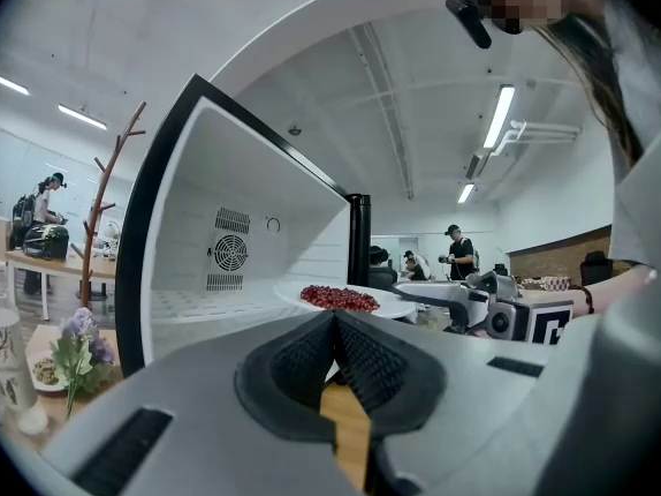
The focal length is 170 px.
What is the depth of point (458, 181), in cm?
386.6
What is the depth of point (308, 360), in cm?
7.8
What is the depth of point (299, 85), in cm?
203.9
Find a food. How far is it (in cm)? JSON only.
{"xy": [340, 299], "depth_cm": 16.5}
